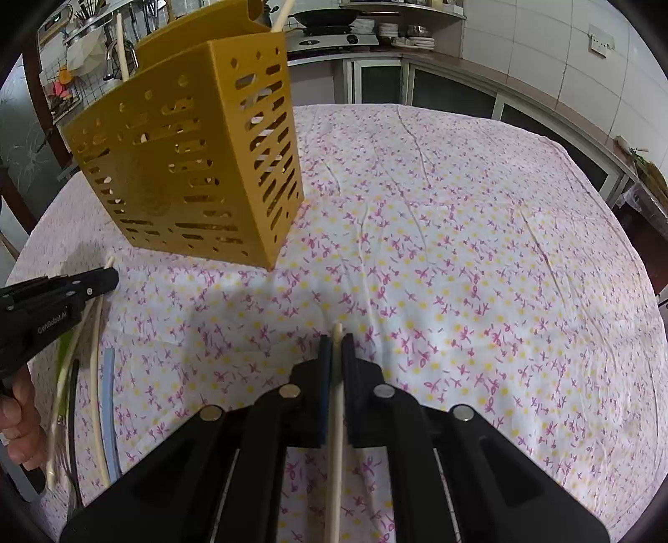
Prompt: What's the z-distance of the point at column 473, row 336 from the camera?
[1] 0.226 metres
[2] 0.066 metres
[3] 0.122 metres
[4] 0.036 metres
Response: 3

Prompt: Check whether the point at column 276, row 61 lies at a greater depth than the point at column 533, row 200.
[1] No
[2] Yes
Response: 1

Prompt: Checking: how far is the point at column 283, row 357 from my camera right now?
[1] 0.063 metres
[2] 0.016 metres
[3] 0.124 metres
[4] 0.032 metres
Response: 3

